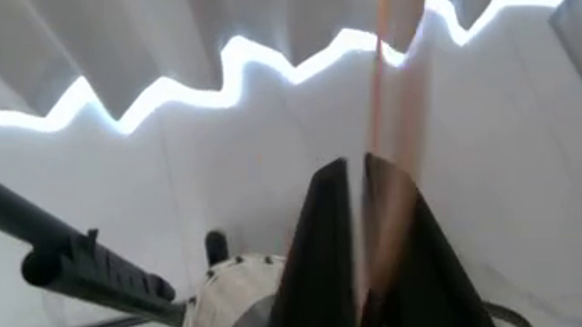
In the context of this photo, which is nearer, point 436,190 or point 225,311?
point 225,311

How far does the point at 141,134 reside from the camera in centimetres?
116.9

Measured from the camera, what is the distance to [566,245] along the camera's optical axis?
1.083 m

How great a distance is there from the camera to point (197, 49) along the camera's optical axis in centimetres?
112.0

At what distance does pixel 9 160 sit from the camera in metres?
1.151

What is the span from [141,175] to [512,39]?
2.889 ft

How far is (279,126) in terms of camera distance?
1171 mm

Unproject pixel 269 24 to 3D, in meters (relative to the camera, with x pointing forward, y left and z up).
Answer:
(1.178, 0.047, 0.299)

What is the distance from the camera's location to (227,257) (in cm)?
104.9

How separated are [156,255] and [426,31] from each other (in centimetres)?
76.9

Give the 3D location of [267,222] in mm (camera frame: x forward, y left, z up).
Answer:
(1100, 48, -119)

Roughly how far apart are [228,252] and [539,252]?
2.079 feet

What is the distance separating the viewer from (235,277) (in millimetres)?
663

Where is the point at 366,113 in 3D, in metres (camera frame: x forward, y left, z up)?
(1.181, -0.164, 0.110)

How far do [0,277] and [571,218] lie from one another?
1.163 m

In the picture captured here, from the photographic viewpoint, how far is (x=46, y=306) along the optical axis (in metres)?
1.049

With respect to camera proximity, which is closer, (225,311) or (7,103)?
(225,311)

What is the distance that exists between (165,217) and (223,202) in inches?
4.82

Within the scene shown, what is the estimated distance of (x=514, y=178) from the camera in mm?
1130

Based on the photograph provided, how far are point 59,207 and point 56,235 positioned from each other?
2.778 feet
